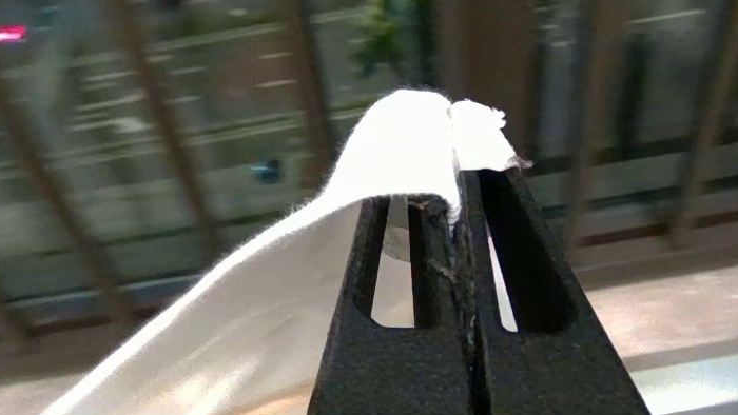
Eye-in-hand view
I'd like the distance from the camera to the spot at (727, 32). Report lengths in centimeters. Answer in JSON. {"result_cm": 59.6}
Can you tell how far the spot at (315, 27) is from the camera (centimeters)? Answer in JSON. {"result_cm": 58.2}
Say whether the spot at (292, 117) sits closer to the lens than the spot at (691, 402) does. Answer in JSON. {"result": true}
